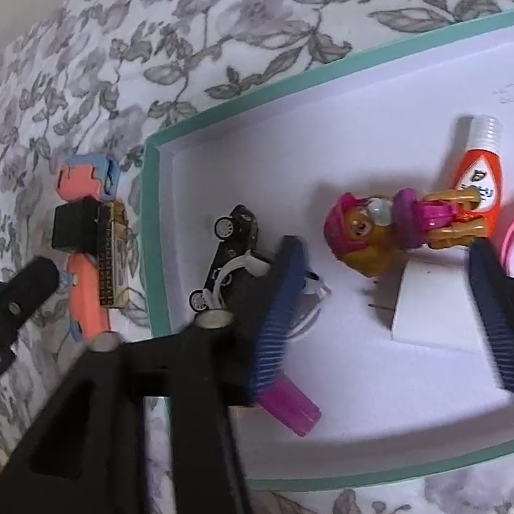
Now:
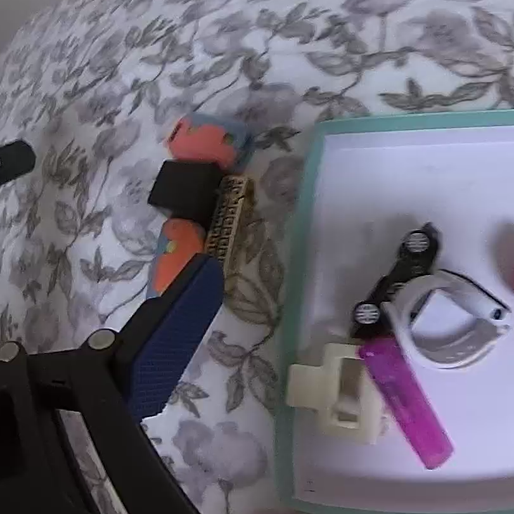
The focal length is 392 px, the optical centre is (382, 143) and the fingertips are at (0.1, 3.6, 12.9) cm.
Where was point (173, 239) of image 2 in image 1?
[76, 272]
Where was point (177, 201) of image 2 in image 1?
[68, 239]
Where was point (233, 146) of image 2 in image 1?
[99, 178]
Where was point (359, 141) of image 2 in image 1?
[187, 142]
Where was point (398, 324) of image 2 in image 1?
[211, 308]
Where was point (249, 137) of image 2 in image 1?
[111, 164]
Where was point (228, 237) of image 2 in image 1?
[110, 258]
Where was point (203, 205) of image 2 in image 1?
[86, 236]
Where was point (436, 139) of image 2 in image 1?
[251, 120]
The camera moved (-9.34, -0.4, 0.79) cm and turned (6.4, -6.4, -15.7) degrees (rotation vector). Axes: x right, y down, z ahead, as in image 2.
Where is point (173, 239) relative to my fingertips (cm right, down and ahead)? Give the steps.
Match in image 1: (76, 272)
Lens distortion: too large to triangulate
Depth ≈ 22.9 cm
Right of the camera ≈ -13.9 cm
Down from the camera ≈ 6.4 cm
Offset = (right, down, depth) − fingertips = (-13.9, 6.4, 22.9) − (0.1, 3.6, 12.9) = (-14.0, 2.8, 10.0) cm
Between the fingers? no
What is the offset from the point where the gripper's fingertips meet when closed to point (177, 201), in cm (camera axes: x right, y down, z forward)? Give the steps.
Match in image 1: (68, 239)
Lens distortion: too large to triangulate
Depth ≈ 23.6 cm
Right of the camera ≈ -13.8 cm
Down from the camera ≈ 4.0 cm
Offset = (right, down, depth) − fingertips = (-13.8, 4.0, 23.6) − (0.1, 3.6, 12.9) = (-13.9, 0.4, 10.7) cm
Between the fingers? no
